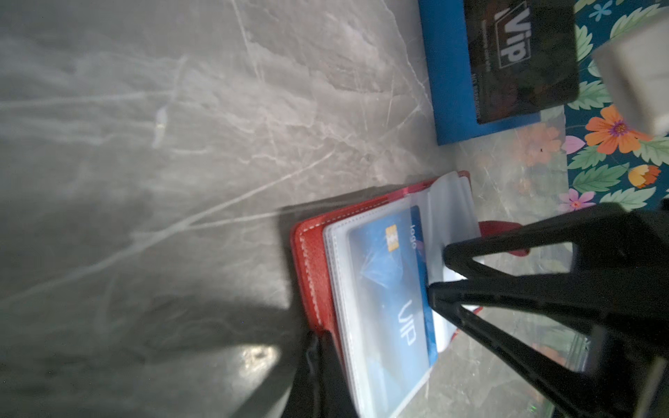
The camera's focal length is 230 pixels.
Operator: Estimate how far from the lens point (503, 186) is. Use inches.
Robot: 8.8 inches
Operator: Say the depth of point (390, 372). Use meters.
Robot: 0.110 meters
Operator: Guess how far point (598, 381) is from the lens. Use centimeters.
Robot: 8.2 centimeters
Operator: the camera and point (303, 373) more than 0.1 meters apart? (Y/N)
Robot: N
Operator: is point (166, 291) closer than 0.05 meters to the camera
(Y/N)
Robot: N
